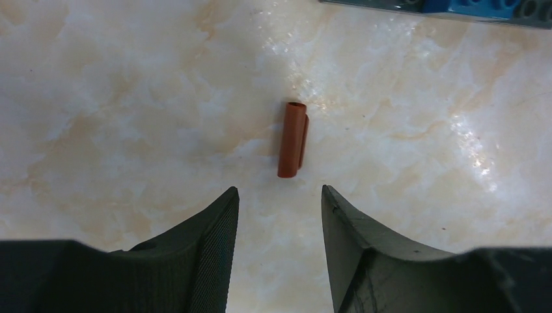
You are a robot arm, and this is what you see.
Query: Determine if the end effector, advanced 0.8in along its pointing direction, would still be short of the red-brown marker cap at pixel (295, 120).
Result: Yes.
